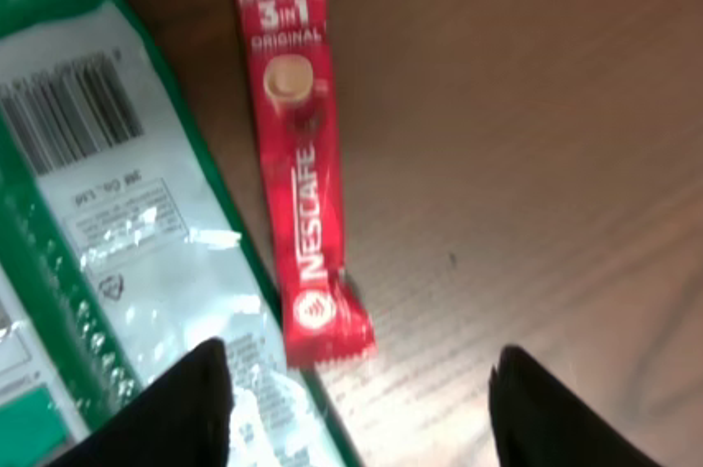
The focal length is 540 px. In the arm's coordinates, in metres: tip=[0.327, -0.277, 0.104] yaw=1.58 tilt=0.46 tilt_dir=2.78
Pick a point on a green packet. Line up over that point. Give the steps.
Green packet: at (48, 260)
Going straight down, the gripper lands at: (318, 270)
Gap right in the image ≈ -0.088 m
Gap up in the image ≈ 0.007 m
Image right, in the arm's axes = (cos(yaw), sin(yaw)) = (cos(1.58), sin(1.58)) = (-0.009, 1.000)
Image up, in the arm's axes = (-sin(yaw), cos(yaw)) = (-1.000, -0.009)
Move = gap right * image right + gap up * image up = -0.088 * (-0.009, 1.000) + 0.007 * (-1.000, -0.009) = (-0.006, -0.088) m
Goal = tip + move = (0.327, -0.277) + (-0.006, -0.088) = (0.321, -0.365) m
Length of the move = sqrt((-0.006)^2 + (-0.088)^2) = 0.088 m
Lined up to begin with (within 0.02 m)? 0.088 >= 0.02, so no
